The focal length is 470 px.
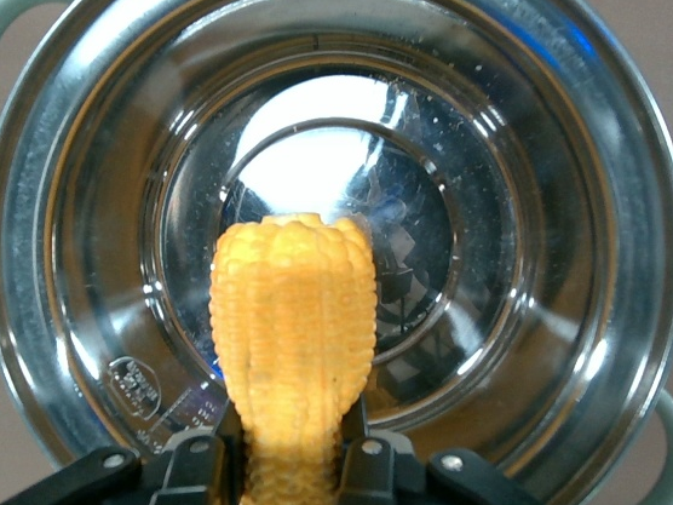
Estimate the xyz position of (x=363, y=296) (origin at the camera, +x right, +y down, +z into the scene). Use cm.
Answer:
(0.7, 1.2, 13.0)

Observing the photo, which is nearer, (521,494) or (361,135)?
(521,494)

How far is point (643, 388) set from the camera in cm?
15.9

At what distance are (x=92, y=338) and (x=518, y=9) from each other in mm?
202

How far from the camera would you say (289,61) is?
0.716 ft

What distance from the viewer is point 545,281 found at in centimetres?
21.2

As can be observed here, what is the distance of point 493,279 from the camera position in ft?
0.772

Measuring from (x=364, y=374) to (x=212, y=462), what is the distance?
4.6cm

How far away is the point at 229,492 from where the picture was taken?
124 millimetres

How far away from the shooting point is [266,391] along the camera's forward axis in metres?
0.124

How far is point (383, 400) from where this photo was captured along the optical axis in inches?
9.90

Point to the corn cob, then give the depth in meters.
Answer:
(292, 336), 0.122 meters

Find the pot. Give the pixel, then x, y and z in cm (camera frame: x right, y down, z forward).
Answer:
(521,251), at (8.8, -0.1, 22.4)

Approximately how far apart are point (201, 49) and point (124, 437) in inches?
6.23

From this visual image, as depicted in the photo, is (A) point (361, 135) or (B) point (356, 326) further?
(A) point (361, 135)

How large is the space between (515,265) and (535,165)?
2.00 inches

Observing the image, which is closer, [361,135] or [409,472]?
[409,472]

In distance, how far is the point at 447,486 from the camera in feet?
0.340

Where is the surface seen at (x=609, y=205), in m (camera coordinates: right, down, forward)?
(0.094, -0.016, 0.160)
